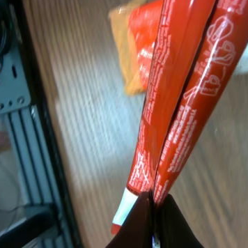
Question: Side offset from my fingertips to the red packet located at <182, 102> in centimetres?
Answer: 0.8 cm to the right.

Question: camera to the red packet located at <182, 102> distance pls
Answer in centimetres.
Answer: 7.0 cm.

